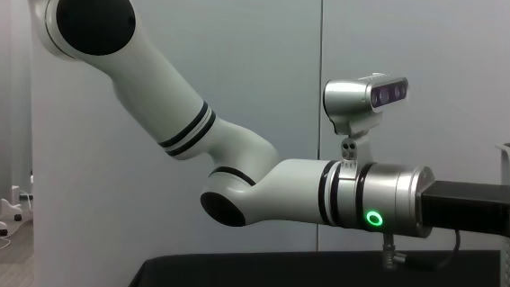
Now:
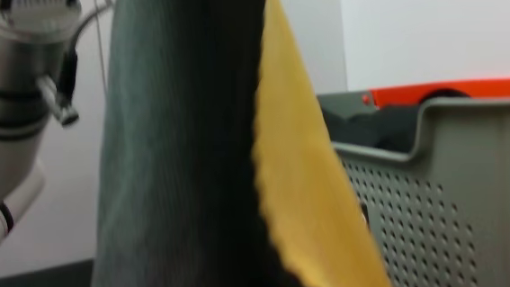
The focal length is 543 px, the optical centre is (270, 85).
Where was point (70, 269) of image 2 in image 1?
[276, 258]
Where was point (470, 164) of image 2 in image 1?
out of view
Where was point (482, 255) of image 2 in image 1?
out of view
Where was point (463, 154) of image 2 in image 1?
out of view
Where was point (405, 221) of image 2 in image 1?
out of view
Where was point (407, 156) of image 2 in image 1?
out of view
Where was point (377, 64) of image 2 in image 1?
out of view
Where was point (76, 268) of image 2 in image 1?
[281, 259]
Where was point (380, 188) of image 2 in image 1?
out of view
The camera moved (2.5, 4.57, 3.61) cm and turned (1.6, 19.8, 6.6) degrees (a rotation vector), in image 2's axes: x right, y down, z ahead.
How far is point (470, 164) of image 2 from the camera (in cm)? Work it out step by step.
In image 1: out of view, so can't triangulate
Depth ≈ 31.2 cm
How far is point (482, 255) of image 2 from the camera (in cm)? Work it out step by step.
In image 1: out of view, so can't triangulate
Depth ≈ 31.4 cm
